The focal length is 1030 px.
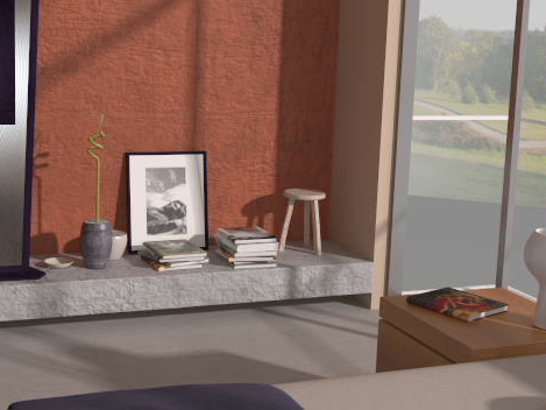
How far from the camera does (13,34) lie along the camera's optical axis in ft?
16.1

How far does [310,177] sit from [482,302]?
2400 millimetres

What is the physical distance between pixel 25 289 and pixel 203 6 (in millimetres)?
1831

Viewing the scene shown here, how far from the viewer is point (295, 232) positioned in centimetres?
616

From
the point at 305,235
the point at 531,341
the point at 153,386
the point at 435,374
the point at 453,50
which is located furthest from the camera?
the point at 453,50

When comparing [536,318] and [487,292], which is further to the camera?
[487,292]

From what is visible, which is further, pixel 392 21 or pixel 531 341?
pixel 392 21

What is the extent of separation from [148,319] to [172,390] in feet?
8.57

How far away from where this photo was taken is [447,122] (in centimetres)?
2233

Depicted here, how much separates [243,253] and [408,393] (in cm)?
257

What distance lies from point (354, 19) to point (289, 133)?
76 cm

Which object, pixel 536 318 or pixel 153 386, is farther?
pixel 153 386

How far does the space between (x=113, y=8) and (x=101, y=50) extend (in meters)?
0.23

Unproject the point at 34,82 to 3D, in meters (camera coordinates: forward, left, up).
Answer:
(5.01, 1.16, 0.60)

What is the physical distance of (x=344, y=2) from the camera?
5941 mm

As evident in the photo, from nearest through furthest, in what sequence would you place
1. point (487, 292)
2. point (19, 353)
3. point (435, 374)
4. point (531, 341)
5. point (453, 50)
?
point (435, 374) < point (531, 341) < point (487, 292) < point (19, 353) < point (453, 50)

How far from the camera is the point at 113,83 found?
5.56 meters

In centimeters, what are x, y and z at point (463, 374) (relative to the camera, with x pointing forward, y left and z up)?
(314, -58, -51)

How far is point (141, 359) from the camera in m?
4.83

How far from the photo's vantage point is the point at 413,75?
5.57 meters

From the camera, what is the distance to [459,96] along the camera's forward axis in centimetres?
2216

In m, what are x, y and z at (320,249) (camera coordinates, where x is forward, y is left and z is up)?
(5.84, -0.27, -0.25)

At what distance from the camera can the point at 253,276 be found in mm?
5459
